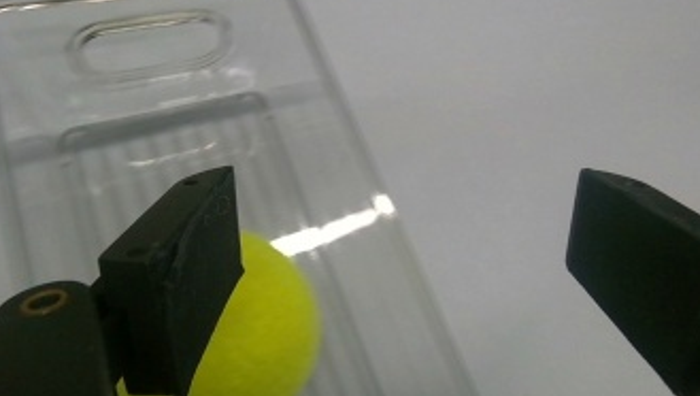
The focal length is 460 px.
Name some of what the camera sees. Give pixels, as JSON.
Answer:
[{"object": "yellow-green tennis ball", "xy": [258, 350]}, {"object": "clear plastic tray", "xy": [150, 39]}]

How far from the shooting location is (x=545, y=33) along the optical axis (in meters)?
0.304

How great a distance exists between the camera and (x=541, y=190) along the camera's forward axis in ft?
0.846

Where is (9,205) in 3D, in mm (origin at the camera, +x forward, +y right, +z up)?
(192, -140, -3)

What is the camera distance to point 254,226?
21.4 cm

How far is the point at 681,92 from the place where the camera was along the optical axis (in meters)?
0.317

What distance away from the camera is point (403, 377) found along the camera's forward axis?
0.206 m

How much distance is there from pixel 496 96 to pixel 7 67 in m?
0.253

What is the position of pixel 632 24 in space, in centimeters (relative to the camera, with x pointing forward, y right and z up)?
(33.0, 20.8, 12.7)

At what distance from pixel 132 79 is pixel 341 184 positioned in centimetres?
11.3

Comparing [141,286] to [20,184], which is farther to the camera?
[20,184]

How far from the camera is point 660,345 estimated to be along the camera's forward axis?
0.250ft

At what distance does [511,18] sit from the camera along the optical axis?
0.301m

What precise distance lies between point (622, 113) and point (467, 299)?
17.4 centimetres

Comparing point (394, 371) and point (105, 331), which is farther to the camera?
point (394, 371)

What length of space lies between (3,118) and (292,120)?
12.8 centimetres

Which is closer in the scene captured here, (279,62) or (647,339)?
(647,339)

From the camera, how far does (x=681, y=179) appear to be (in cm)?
28.8
